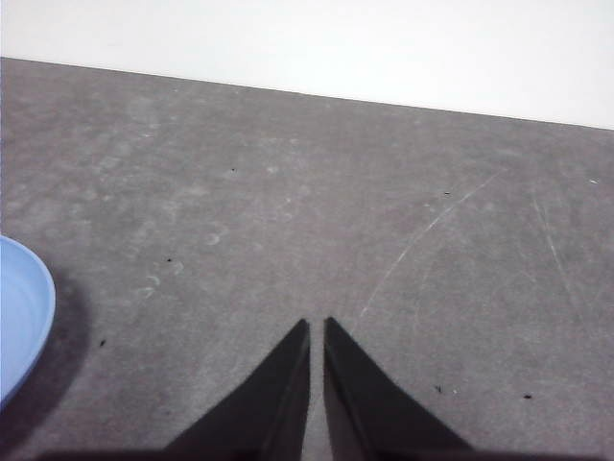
Check whether the blue plate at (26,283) lies right of the TCP. True or false?
false
In the approach direction, what's the distance between the fingertips and the blue plate (mm)? No need to be exact.
131 mm
